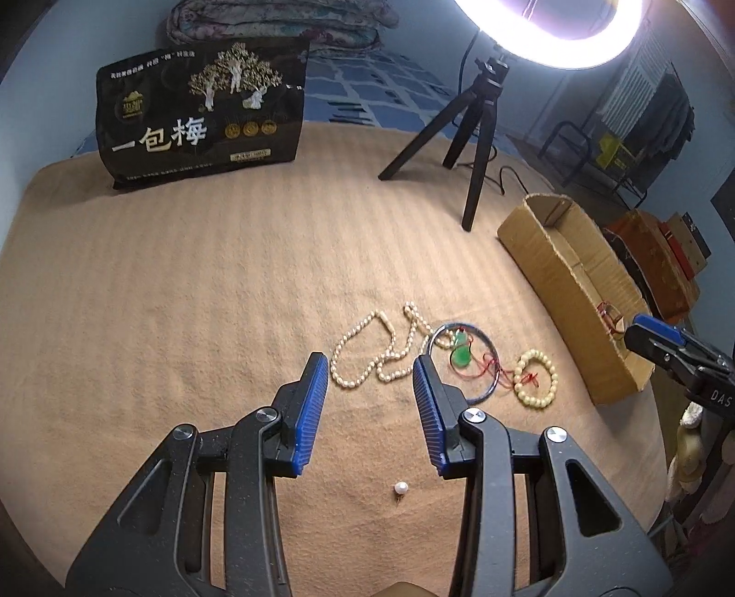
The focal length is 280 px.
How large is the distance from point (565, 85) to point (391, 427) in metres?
2.291

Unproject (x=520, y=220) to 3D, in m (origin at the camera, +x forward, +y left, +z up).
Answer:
(0.276, -0.169, 0.077)

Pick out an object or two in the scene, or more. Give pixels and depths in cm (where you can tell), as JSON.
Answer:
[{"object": "ring light tripod", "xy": [464, 132]}, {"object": "dark blue bangle", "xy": [486, 354]}, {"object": "box", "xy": [547, 261], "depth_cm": 25.2}, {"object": "pearl necklace", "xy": [373, 349]}, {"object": "black snack bag", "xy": [202, 109], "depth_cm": 20.6}, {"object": "cream bead bracelet", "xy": [535, 379]}]

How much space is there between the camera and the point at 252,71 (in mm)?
201

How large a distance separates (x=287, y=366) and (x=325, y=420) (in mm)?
45

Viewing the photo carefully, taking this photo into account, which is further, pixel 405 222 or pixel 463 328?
pixel 405 222

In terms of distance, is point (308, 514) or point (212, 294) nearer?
point (308, 514)

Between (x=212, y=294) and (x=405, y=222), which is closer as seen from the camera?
(x=212, y=294)

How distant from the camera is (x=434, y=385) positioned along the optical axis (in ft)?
0.313

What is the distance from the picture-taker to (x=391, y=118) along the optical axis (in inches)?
18.47

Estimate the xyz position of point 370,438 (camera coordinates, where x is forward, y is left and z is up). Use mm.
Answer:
(170, -1, -99)

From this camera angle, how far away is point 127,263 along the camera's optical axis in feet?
0.602

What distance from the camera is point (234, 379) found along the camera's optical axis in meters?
0.168

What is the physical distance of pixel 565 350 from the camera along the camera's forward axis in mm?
253

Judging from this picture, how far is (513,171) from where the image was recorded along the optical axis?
45.8 cm

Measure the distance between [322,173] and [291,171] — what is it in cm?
3.7

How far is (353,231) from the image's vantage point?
0.265m

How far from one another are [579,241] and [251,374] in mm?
456
